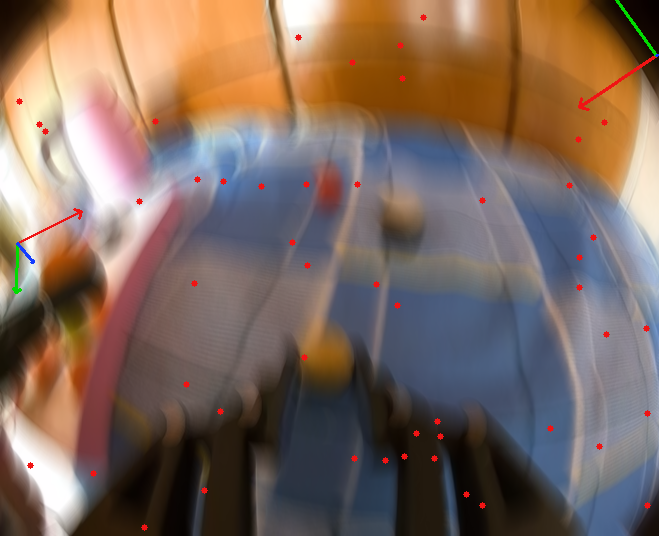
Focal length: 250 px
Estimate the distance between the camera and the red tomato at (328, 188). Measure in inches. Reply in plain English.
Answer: About 8.6in from the camera.
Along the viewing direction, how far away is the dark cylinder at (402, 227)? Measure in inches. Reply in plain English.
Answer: Roughly 6.8in from the viewpoint.
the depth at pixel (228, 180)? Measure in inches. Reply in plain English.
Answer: Its depth is about 10.5in.
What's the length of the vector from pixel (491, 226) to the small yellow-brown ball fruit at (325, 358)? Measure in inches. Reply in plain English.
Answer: Approximately 7.6in.
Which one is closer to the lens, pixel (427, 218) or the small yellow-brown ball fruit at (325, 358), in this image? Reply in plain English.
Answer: The small yellow-brown ball fruit at (325, 358) is in front.
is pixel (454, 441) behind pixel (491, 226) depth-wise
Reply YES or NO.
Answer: NO
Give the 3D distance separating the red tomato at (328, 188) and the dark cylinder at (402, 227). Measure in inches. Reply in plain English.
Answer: They're about 3.3in apart.
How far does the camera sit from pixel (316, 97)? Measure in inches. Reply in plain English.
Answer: I'd say 13.4in.
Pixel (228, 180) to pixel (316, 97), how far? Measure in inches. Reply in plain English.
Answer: Close to 9.2in.
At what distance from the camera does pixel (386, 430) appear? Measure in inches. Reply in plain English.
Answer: The depth is 2.7in.
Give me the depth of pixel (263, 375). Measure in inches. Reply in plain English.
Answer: I'd estimate 5.2in.
